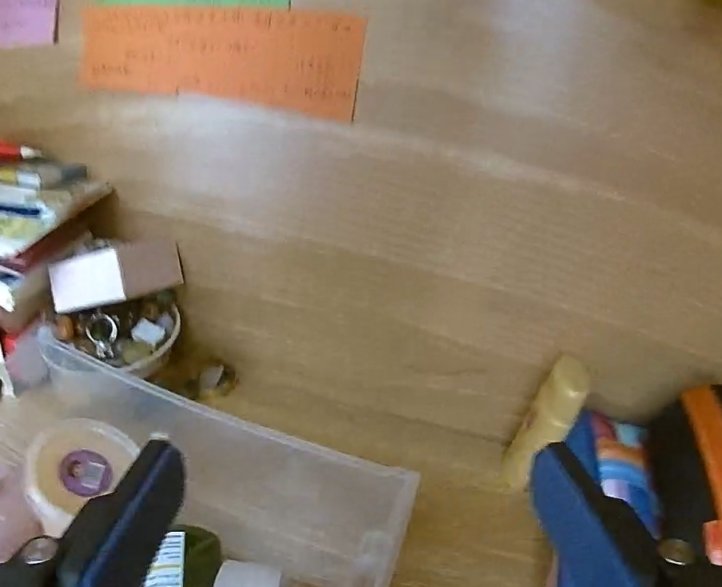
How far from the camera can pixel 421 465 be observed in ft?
1.110

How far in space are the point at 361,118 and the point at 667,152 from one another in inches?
7.20

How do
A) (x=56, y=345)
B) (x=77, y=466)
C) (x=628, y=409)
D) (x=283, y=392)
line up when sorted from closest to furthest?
(x=77, y=466), (x=56, y=345), (x=628, y=409), (x=283, y=392)

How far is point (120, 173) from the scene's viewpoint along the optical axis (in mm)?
330

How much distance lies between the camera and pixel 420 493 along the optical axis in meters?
0.317

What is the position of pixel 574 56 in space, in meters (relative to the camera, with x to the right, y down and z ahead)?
(0.116, -0.131, 0.231)

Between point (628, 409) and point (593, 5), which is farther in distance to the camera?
point (628, 409)

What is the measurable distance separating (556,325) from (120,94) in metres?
0.340

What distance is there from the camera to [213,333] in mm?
377

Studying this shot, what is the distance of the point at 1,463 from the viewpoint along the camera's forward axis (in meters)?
0.261

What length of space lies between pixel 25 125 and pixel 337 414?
354mm

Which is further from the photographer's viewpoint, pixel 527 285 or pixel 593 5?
pixel 527 285

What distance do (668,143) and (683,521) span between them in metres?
0.214

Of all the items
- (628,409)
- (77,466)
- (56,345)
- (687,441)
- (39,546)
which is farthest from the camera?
(628,409)

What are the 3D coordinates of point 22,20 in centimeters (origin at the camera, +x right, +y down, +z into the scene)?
(-26.5, -22.1, 27.9)

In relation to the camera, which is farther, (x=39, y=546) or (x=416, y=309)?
(x=416, y=309)

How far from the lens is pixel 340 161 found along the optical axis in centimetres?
29.5

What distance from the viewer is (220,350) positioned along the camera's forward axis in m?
0.382

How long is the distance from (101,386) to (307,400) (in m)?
0.160

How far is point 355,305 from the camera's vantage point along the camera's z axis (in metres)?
0.340

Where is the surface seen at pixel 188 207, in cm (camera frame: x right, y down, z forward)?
(-12.2, -6.2, 33.2)

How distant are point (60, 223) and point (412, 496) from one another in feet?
0.919

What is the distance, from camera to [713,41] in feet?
0.656
